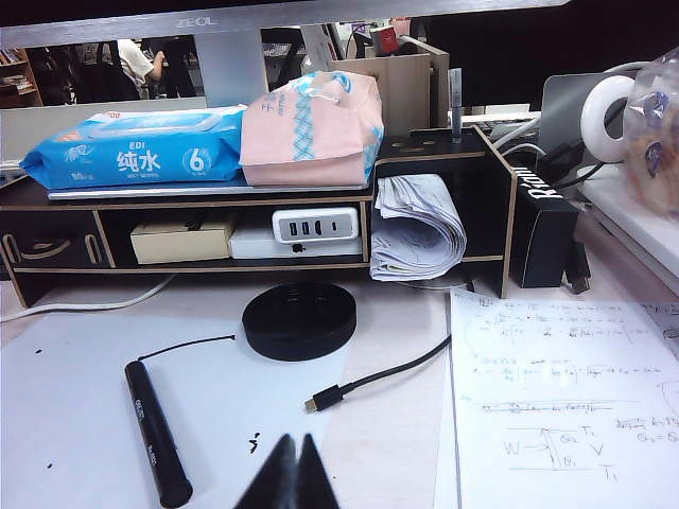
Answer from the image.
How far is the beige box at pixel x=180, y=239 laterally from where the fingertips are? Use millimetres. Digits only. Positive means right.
-153
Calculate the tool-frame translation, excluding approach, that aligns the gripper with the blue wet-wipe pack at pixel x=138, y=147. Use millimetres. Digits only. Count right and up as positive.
(-179, -61)
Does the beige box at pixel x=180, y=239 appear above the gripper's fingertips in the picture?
yes
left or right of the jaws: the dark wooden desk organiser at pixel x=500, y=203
right
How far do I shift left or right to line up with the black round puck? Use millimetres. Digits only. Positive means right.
-39
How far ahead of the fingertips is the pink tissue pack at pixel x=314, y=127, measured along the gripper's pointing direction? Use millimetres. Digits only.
338
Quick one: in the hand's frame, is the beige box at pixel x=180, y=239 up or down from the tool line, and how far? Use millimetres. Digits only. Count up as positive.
-144
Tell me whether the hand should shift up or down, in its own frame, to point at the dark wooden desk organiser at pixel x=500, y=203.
down
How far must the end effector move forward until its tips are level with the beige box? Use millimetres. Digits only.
328
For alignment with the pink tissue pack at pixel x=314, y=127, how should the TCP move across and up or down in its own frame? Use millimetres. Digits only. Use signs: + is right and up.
(-24, -40)
